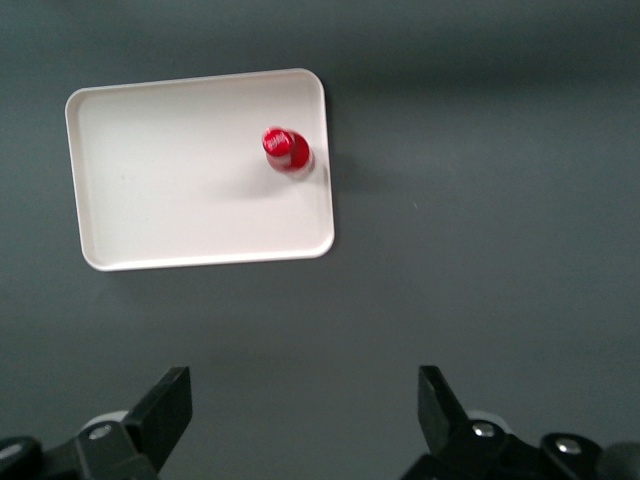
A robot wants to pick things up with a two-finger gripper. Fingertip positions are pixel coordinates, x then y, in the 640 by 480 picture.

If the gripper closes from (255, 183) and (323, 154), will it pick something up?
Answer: No

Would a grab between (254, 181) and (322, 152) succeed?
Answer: No

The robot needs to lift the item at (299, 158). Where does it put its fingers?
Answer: [[261, 166], [306, 133]]

